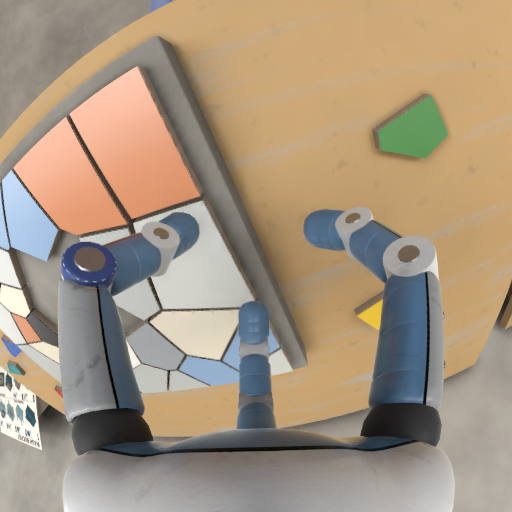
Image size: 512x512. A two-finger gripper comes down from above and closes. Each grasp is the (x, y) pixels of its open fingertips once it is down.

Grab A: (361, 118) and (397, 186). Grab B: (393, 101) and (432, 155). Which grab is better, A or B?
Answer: B

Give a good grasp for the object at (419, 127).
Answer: [[390, 98], [424, 166]]

